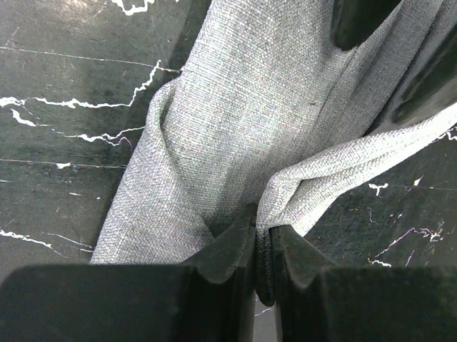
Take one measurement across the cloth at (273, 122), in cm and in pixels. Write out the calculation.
Real size ≈ 8.0 cm
Edges: (196, 41), (341, 193)
Apparent size = √((341 - 196)² + (193 - 41)²) = 210 px
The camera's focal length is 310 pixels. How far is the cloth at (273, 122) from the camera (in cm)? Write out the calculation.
Distance = focal length × real size / apparent size = 310 × 8.0 / 210 = 11.8 cm
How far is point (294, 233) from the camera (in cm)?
10.4
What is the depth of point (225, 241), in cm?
9.6
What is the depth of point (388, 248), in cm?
22.0
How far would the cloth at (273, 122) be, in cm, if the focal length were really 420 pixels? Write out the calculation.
Distance = focal length × real size / apparent size = 420 × 8.0 / 210 = 16.0 cm
